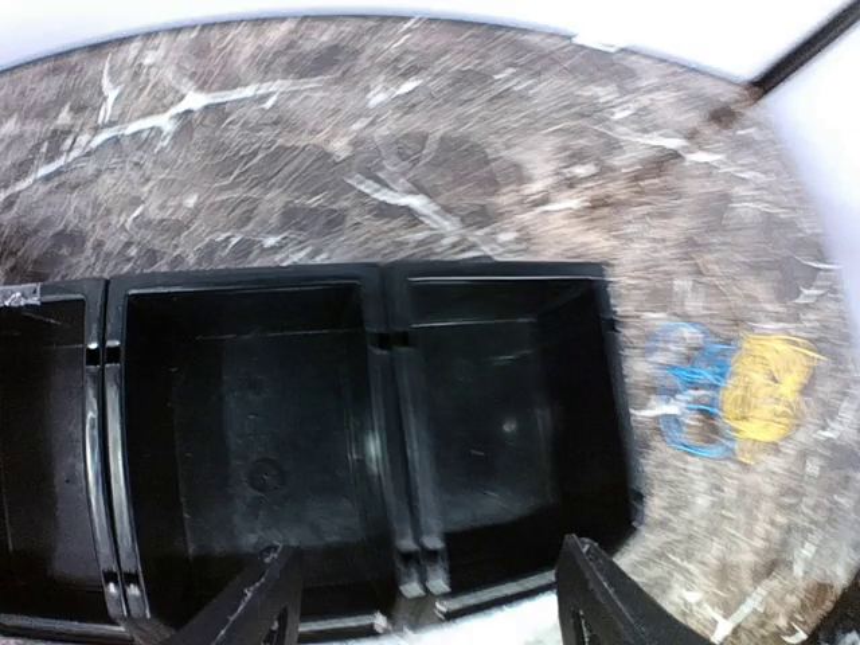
Q: Measured from the camera, what are the coordinates of the yellow coil along x right, y up, z backward? Please use inches.
A: 13.9, -1.7, -14.4
